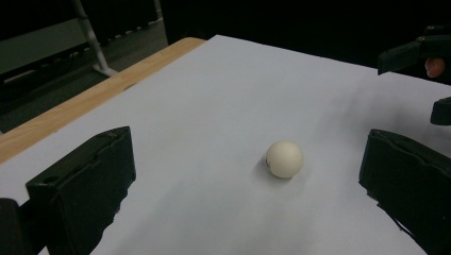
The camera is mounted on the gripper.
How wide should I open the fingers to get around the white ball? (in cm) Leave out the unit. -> 3.7
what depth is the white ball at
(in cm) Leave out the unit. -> 23.4
